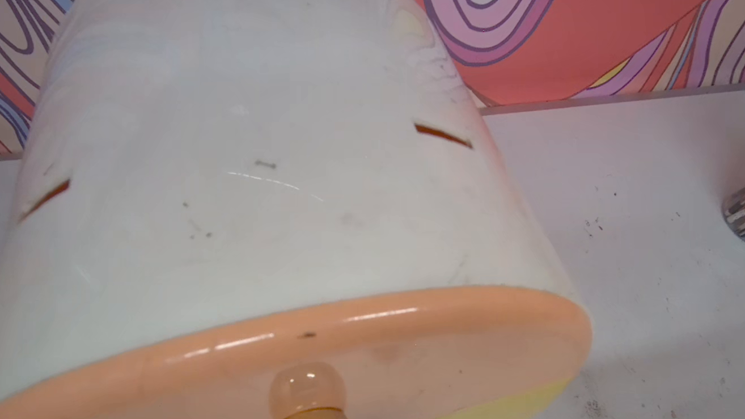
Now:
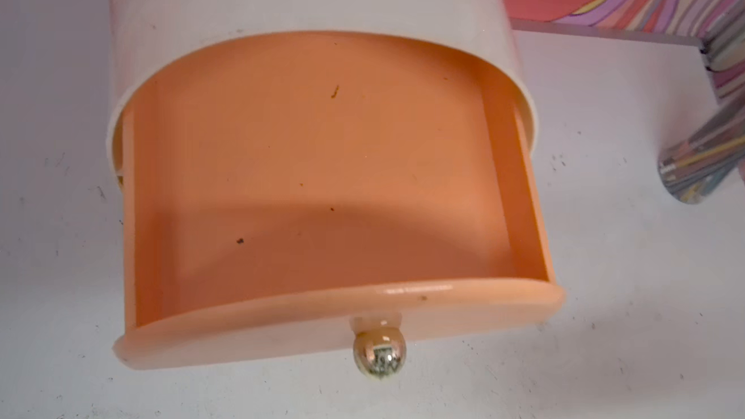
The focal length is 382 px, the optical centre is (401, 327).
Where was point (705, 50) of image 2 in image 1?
out of view
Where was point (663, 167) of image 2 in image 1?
[730, 216]
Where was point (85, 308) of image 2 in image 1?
out of view
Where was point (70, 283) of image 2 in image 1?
hidden
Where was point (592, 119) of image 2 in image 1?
[628, 179]
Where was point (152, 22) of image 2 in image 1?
moved
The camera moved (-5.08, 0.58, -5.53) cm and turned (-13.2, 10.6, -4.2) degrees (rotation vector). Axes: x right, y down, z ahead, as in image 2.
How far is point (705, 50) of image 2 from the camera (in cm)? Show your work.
Match in image 1: out of view, so can't triangulate
Estimated depth ≈ 61.4 cm
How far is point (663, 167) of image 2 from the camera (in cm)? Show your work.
Match in image 1: (730, 216)
Lens distortion: small, but non-square pixels can throw off triangulation
Estimated depth ≈ 51.0 cm
